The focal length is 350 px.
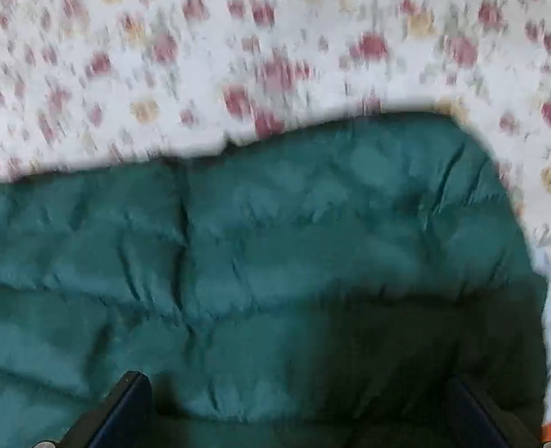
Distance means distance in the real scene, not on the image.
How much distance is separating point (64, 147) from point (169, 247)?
0.862ft

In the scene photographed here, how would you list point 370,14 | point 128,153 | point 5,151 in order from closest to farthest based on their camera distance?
point 370,14
point 128,153
point 5,151

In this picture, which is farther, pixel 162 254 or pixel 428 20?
pixel 428 20

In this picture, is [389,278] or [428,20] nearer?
[389,278]

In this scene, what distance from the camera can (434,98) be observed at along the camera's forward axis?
24.3 cm

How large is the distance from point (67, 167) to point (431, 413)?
389mm

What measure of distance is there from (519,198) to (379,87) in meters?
0.140

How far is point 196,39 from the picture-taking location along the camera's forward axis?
0.909 feet

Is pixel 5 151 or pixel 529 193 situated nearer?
pixel 529 193

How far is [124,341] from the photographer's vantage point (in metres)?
0.142

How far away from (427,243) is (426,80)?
0.552 ft

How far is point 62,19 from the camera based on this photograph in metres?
0.303

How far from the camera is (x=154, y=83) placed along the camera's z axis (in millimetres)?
294

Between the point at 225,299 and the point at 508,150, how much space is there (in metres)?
0.238

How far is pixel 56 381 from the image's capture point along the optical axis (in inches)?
5.11

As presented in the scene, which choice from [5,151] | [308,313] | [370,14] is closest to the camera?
[308,313]

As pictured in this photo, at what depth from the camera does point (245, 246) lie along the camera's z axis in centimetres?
16.2

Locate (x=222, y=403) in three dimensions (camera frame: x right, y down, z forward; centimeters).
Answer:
(-2.1, 6.8, 12.1)

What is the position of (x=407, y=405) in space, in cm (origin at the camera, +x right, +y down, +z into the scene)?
(4.8, 6.4, 10.7)

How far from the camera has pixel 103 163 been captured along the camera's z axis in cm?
31.8

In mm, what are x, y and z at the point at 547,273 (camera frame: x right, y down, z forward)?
(182, 26, 180)

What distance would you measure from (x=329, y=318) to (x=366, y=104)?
18.6cm

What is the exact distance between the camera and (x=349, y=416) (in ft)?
0.359
